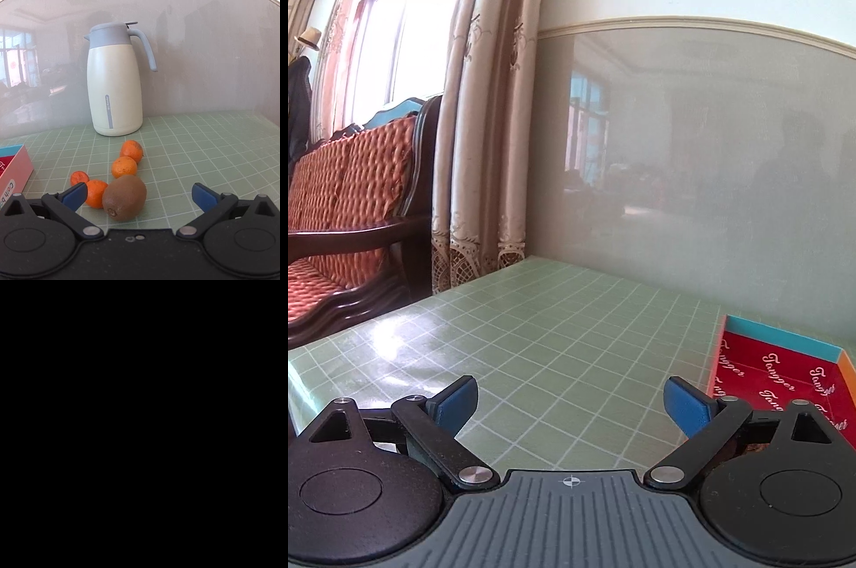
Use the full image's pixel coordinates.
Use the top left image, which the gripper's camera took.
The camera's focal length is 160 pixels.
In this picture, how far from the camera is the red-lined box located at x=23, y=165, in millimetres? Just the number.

242

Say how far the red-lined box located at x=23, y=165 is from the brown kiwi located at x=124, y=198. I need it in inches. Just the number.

8.4

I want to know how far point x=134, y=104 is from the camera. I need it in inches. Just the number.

14.5

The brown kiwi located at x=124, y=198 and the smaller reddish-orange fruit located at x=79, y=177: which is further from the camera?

smaller reddish-orange fruit

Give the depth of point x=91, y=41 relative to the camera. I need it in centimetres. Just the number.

31.0

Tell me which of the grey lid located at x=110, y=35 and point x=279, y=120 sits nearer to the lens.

grey lid located at x=110, y=35

